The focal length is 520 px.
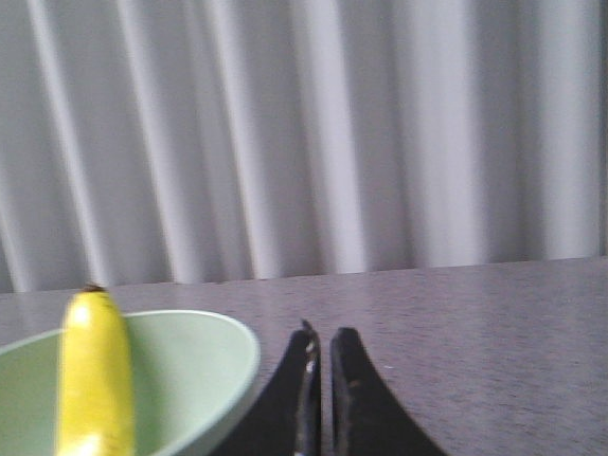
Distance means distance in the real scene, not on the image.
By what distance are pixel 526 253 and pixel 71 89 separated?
0.643 metres

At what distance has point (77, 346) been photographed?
12.83 inches

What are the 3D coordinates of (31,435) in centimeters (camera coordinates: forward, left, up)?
(33.4, 17.1, -13.1)

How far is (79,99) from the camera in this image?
72.5cm

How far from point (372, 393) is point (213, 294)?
2.047 ft

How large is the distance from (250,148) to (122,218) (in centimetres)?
23.2

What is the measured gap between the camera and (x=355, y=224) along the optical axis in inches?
26.99

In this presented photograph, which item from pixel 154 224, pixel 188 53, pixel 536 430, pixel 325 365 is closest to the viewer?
pixel 325 365

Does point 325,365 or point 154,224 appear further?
point 154,224

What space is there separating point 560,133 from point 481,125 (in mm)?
90

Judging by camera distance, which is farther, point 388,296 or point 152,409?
point 388,296

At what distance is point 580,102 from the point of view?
0.582 metres

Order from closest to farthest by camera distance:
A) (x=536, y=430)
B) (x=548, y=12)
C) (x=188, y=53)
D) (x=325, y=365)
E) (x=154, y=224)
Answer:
(x=325, y=365) → (x=536, y=430) → (x=548, y=12) → (x=188, y=53) → (x=154, y=224)

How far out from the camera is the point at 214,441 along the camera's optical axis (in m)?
0.222

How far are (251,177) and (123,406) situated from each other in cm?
42.1

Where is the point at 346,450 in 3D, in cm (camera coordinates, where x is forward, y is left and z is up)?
(7.0, -0.6, -3.0)

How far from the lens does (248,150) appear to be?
68.8 centimetres

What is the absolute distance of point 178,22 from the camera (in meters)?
0.669

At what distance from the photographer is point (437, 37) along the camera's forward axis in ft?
1.989

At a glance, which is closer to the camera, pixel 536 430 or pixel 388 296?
pixel 536 430

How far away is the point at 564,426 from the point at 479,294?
232 mm

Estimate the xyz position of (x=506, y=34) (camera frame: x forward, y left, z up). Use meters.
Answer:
(0.592, -0.232, 0.222)

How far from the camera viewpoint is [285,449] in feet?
0.232
